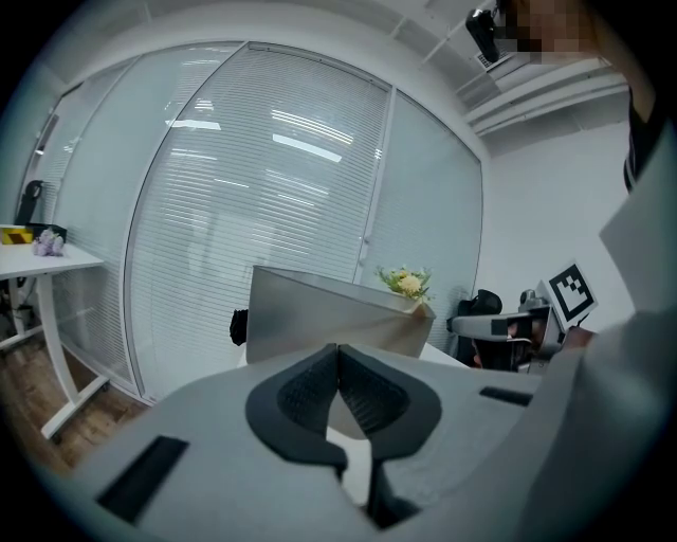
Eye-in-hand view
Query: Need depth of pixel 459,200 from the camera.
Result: approx. 99.4cm
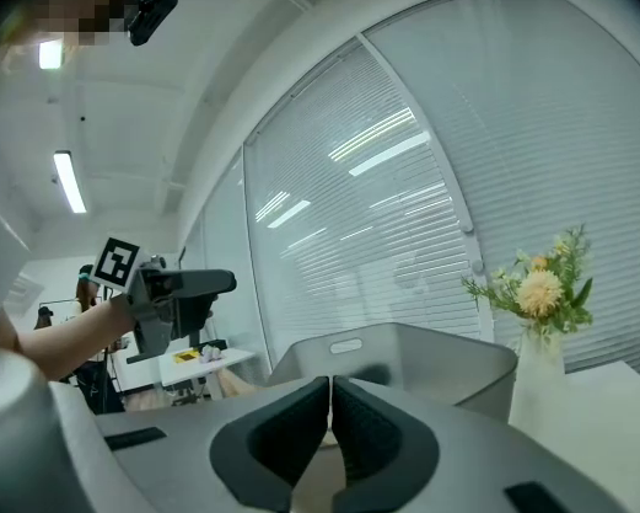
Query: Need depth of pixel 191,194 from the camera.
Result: approx. 257.5cm
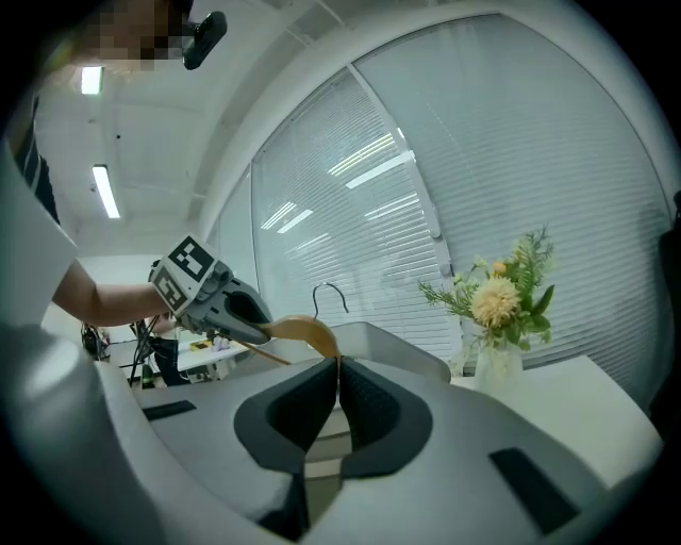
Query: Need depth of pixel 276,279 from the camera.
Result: approx. 95.1cm
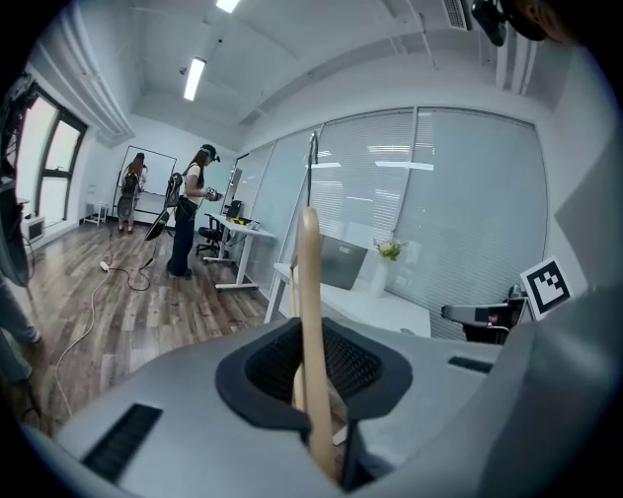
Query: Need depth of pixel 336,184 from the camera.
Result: approx. 139.6cm
